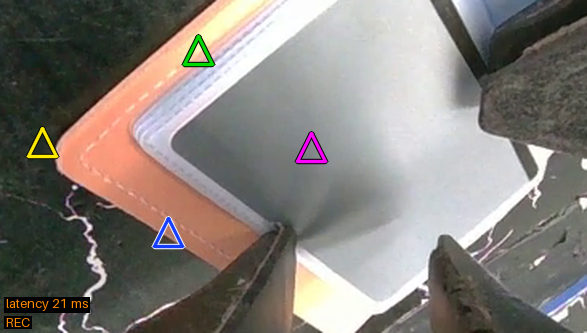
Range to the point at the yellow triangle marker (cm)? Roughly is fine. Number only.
12
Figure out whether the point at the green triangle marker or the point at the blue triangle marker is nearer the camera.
point at the green triangle marker
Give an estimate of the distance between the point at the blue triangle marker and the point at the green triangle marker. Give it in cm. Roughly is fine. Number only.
4
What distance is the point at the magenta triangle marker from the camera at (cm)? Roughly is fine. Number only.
14
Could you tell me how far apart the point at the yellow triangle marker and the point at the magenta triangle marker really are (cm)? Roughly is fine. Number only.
5
